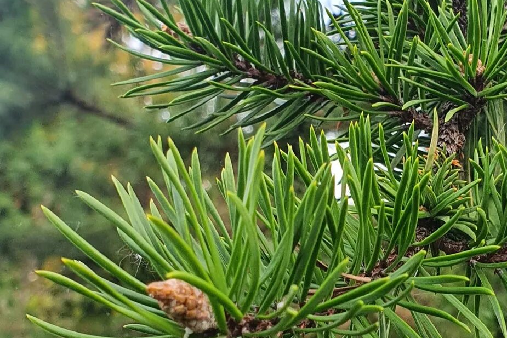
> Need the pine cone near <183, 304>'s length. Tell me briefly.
0.7 inches or so.
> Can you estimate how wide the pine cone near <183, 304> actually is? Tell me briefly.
0.3 inches or so.
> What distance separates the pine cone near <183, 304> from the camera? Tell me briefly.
The camera is 6.3 inches from the pine cone near <183, 304>.
